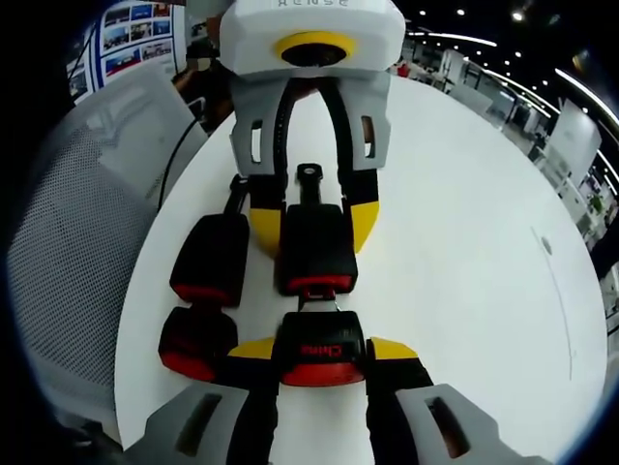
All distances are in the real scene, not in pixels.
<question>Please determine how far apart pixel <261, 261> and pixel <358, 379> are. Round it.</question>
<answer>12 cm or so.</answer>
<question>What's the z-distance of pixel <261, 261> from the camera? Round it.</question>
<answer>About 17 cm.</answer>
<question>Pixel <334, 115> or pixel <307, 166>: which one is farther away from the camera?</question>
<answer>That's pixel <307, 166>.</answer>
<question>i need the depth for pixel <157, 161>
Round it.</question>
<answer>Maybe 23 cm.</answer>
